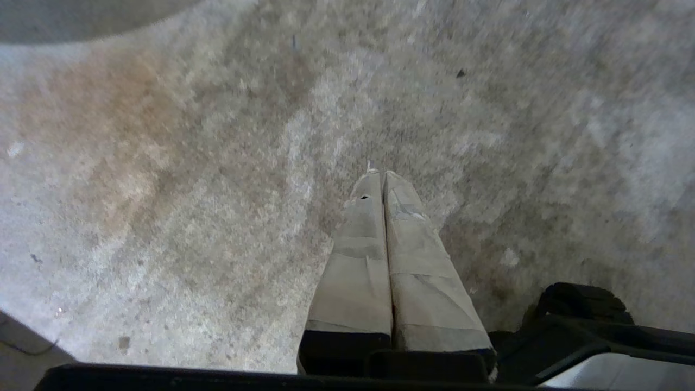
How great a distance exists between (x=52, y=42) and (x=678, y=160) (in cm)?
94.1

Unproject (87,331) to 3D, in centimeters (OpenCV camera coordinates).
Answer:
(-41.3, 21.0, 55.8)

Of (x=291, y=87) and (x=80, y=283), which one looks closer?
(x=291, y=87)

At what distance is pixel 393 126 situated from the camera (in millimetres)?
520

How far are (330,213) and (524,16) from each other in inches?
15.79

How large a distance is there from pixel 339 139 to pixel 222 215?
0.691ft

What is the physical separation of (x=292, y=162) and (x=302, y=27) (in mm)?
193

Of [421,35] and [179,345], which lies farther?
[179,345]

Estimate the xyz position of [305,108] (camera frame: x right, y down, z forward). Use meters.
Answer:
(-0.061, -0.135, 0.518)

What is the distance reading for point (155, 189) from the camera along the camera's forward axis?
0.53 metres

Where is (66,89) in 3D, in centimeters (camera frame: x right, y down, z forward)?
(-41.6, -16.4, 51.9)

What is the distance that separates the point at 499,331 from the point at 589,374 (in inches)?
8.62

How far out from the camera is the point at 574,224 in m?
0.53

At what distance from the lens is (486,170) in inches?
20.68

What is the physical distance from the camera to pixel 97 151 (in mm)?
528

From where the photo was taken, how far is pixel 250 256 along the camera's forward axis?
0.54 metres

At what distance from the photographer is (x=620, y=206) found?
52.9 centimetres

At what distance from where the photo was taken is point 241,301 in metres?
0.55

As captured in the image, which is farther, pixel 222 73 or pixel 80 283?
pixel 80 283

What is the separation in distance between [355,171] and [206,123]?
232mm

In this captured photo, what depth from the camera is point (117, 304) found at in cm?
55.3
